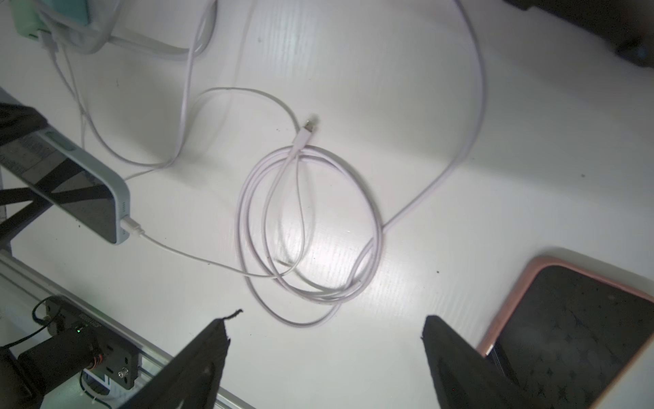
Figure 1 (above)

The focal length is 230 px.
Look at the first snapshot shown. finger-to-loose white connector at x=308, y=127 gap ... 0.160 m
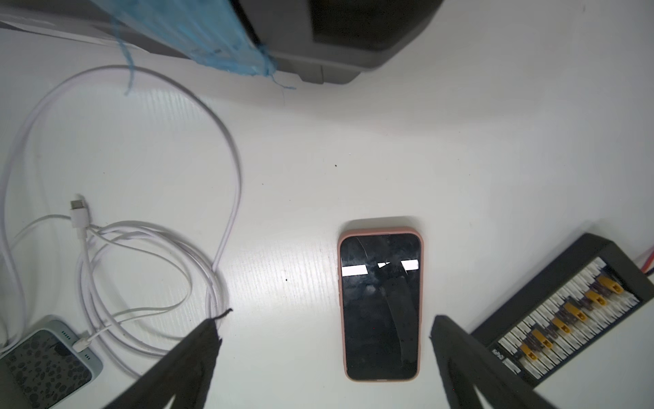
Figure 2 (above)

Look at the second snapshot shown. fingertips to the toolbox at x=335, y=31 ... 0.003 m to the right, then 0.101 m up, then 0.026 m forward
